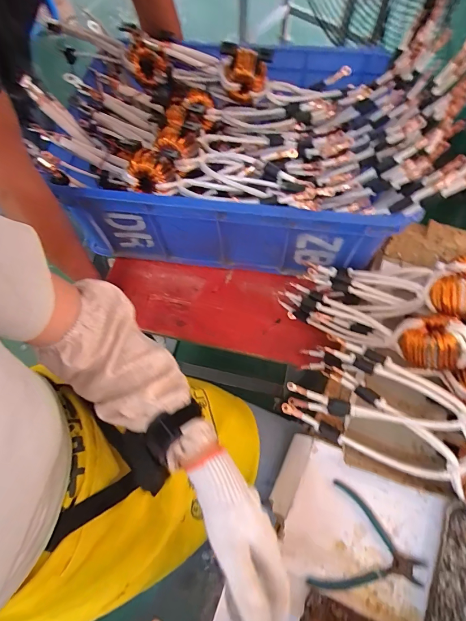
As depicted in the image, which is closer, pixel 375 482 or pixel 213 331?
pixel 375 482

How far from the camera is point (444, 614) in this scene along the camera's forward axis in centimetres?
40.5

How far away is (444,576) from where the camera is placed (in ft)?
1.381

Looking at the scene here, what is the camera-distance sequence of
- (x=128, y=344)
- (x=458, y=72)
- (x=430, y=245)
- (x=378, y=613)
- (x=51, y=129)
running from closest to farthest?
1. (x=128, y=344)
2. (x=378, y=613)
3. (x=458, y=72)
4. (x=51, y=129)
5. (x=430, y=245)

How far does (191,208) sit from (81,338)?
28.3 centimetres

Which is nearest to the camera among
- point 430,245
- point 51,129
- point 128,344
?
point 128,344

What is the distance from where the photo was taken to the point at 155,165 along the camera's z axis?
53.7 centimetres

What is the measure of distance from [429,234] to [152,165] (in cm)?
54.5

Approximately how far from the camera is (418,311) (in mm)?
540

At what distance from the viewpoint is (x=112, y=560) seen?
408 millimetres

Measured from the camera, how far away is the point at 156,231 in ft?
2.022

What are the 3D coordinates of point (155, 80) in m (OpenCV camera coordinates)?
(-0.159, -0.475, 0.677)

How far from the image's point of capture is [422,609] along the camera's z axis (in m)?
0.413

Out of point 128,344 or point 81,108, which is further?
point 81,108

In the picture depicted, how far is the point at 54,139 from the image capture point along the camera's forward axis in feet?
1.847

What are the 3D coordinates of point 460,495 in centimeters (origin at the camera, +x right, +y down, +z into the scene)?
(29.7, 24.2, 42.9)

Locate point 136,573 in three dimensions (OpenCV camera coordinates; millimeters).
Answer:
(-125, 342, 427)

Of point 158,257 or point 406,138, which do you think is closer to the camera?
point 406,138

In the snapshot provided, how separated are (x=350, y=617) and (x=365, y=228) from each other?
52.6 cm

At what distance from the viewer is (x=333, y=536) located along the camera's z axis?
444mm

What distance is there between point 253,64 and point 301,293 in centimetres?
46.6

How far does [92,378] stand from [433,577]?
0.498 m

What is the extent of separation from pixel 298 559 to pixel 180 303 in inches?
17.95
